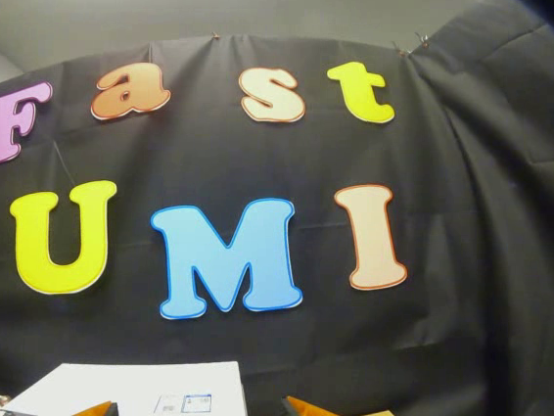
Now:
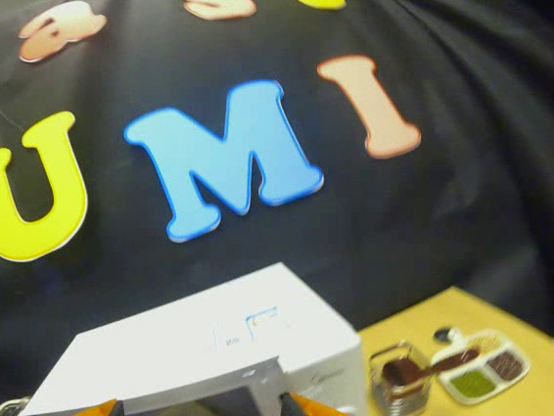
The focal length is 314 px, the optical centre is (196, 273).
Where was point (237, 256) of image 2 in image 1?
[209, 343]
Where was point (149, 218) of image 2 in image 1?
[150, 292]
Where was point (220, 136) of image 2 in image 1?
[227, 243]
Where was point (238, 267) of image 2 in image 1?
[206, 352]
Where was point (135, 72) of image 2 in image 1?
[181, 164]
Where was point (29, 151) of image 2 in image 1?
[73, 204]
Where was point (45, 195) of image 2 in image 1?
[74, 247]
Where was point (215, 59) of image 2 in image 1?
[249, 164]
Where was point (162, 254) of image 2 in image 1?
[151, 324]
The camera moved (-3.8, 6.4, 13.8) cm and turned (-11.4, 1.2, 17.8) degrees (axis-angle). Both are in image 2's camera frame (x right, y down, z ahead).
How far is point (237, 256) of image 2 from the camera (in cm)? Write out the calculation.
In image 1: (209, 343)
Lens distortion: too large to triangulate
Depth ≈ 61.4 cm
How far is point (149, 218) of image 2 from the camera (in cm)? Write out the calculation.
In image 1: (150, 292)
Lens distortion: too large to triangulate
Depth ≈ 59.6 cm
